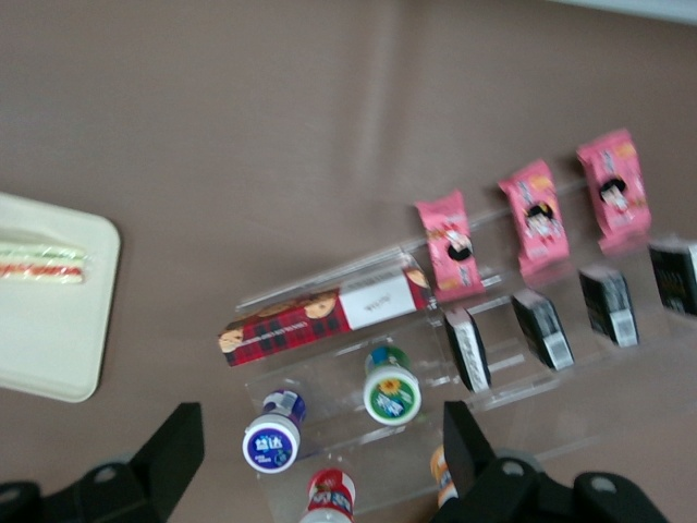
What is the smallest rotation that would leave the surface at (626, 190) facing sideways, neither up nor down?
87°

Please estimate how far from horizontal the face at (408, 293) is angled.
2°

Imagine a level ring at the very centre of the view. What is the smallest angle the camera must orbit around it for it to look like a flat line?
83°

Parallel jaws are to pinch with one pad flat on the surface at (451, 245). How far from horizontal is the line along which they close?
89°

